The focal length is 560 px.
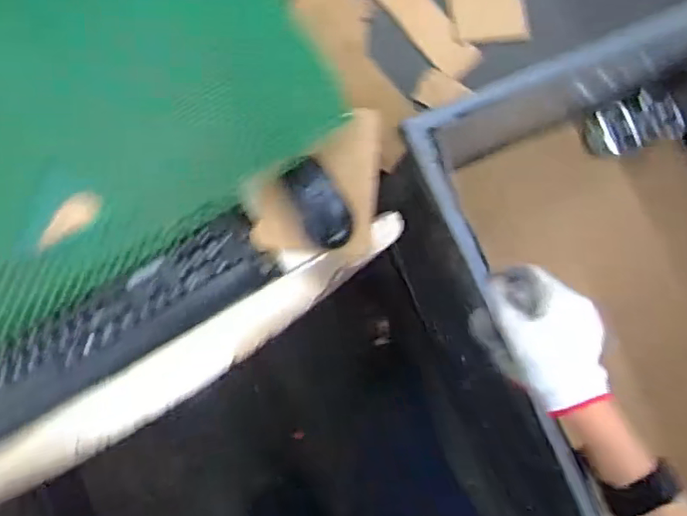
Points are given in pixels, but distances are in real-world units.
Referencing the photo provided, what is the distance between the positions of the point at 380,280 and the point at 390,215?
63.5cm

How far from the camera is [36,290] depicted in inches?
24.41

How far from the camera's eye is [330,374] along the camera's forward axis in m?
1.385

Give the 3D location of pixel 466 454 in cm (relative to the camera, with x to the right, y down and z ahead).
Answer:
(25.8, 41.1, 124.7)

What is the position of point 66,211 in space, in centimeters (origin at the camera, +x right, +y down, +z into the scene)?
(-28.9, -5.0, 56.7)

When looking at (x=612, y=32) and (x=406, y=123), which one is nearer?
(x=406, y=123)

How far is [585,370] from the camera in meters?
0.513

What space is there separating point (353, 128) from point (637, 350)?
3.664ft

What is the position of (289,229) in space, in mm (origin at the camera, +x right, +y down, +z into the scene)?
(-65, -36, 656)

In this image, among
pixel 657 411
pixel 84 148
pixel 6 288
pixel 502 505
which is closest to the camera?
pixel 6 288

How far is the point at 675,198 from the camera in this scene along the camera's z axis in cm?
128.9

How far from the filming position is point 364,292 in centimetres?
132.4

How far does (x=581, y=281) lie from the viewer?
1.442 meters

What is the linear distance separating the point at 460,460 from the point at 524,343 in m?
0.833

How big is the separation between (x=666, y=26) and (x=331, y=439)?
115.1cm

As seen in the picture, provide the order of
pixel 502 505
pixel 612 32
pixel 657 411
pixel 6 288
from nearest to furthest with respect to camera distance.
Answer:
pixel 6 288 → pixel 502 505 → pixel 612 32 → pixel 657 411

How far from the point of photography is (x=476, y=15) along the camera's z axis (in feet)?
4.838

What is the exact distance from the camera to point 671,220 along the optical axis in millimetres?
1317

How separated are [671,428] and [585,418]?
1.114 meters

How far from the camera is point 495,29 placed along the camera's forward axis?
1450 mm

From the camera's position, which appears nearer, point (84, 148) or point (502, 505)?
point (84, 148)

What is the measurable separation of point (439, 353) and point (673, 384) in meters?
0.608
